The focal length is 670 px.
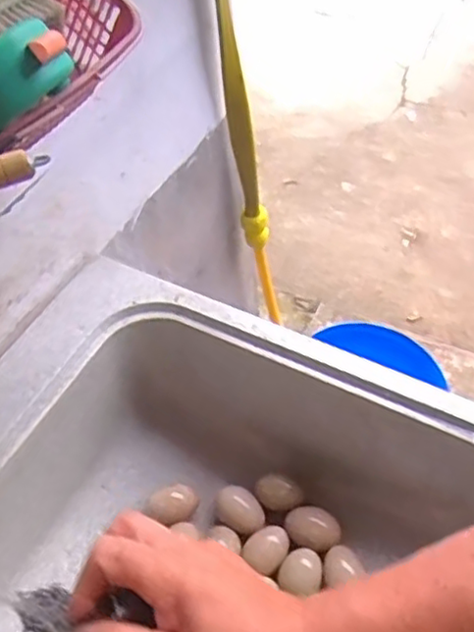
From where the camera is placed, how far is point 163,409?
2.806 feet

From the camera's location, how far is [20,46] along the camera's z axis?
1.346 feet

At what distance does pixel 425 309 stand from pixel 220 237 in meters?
0.971

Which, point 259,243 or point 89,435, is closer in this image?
point 89,435

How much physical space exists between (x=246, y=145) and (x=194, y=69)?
0.181 meters

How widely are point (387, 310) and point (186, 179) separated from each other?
106.7 centimetres

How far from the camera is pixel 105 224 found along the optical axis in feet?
2.697

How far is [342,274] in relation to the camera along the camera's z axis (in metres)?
2.020

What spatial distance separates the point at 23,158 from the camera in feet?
1.251

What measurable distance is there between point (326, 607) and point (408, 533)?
0.468 metres

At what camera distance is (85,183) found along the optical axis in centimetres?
75.0

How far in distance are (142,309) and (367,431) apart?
27.5cm

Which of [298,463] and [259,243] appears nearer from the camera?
[298,463]

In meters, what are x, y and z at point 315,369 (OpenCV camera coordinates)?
(0.081, 0.055, 0.693)

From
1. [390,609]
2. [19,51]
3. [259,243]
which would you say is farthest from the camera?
[259,243]

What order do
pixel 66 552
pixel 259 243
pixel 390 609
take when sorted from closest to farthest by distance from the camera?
1. pixel 390 609
2. pixel 66 552
3. pixel 259 243

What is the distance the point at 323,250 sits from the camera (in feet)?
6.654

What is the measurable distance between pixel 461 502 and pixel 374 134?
6.609 feet

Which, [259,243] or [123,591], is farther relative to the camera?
[259,243]

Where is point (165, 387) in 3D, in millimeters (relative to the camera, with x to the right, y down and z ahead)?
(-88, 87, 832)

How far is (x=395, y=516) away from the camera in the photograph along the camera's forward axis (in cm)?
77.3

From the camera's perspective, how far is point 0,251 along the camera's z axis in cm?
66.4

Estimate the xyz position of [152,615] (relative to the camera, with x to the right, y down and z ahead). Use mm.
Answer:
(-43, 152, 346)
